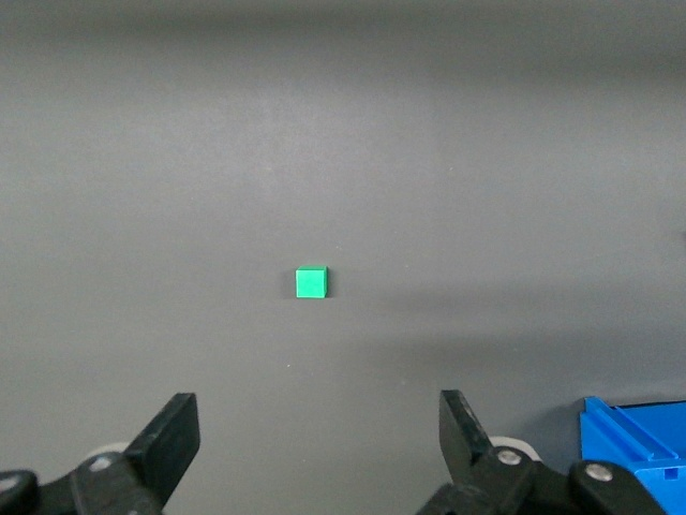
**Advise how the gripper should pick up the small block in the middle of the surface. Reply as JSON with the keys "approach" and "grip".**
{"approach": "centre the open fingers over the block", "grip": "close gently on two opposite flat sides"}

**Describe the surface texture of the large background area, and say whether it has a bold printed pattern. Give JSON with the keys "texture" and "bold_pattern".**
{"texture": "mostly smooth and plain, with a few tiny specks", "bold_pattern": false}

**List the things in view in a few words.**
Green cube, blue plastic object, black gripper fingers, grey surface

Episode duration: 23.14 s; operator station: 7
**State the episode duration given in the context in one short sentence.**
The episode duration is 23.14 s.

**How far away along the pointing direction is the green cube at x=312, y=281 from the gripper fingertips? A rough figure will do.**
15 inches

